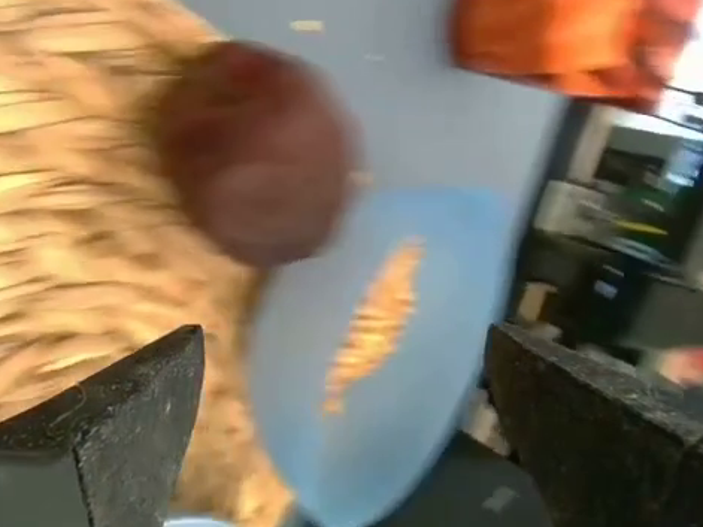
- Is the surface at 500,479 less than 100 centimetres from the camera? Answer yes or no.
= Yes
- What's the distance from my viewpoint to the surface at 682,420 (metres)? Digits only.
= 0.068
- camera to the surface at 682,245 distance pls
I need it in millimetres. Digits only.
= 746
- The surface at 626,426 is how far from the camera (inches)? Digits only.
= 2.8
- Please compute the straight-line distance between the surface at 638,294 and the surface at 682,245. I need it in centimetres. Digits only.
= 35.8
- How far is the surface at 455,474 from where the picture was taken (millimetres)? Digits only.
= 437
